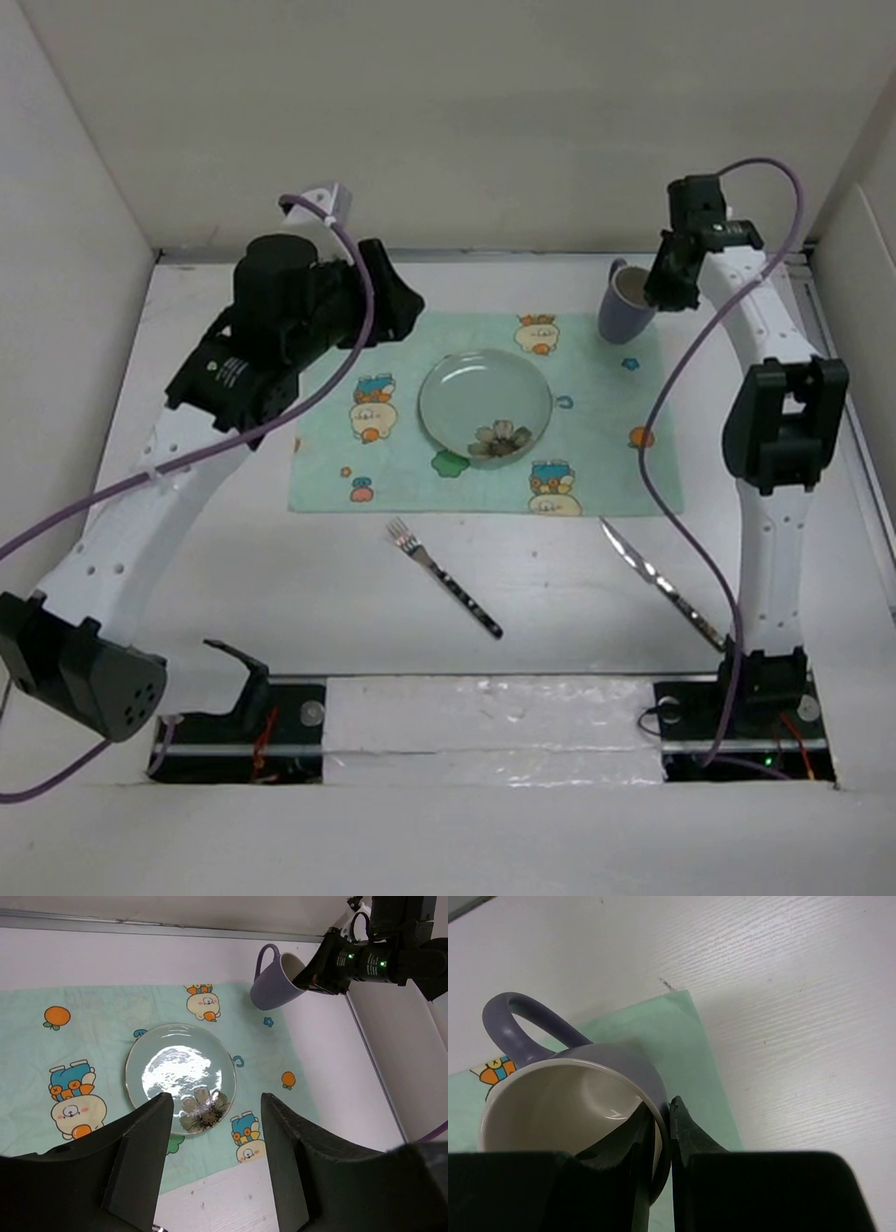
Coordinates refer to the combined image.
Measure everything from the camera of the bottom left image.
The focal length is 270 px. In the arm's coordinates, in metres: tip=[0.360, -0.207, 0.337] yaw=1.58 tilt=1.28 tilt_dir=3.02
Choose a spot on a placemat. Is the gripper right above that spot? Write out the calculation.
Placemat: at (42, 1057)
Where the gripper would land: (135, 1145)
Gap right in the picture ≈ -0.148 m
Gap up in the picture ≈ 0.121 m
Picture right, in the arm's axes = (cos(yaw), sin(yaw)) = (cos(1.58), sin(1.58)) = (-0.009, 1.000)
Picture up, in the arm's axes = (-sin(yaw), cos(yaw)) = (-1.000, -0.009)
Move = gap right × picture right + gap up × picture up = -0.148 × (-0.009, 1.000) + 0.121 × (-1.000, -0.009) = (-0.120, -0.149) m
Target = tip + move = (0.360, -0.207) + (-0.120, -0.149) = (0.240, -0.356) m
Length of the move = √((-0.120)² + (-0.149)²) = 0.191 m
Lined up (within 0.02 m)? 0.191 ≥ 0.02, so no
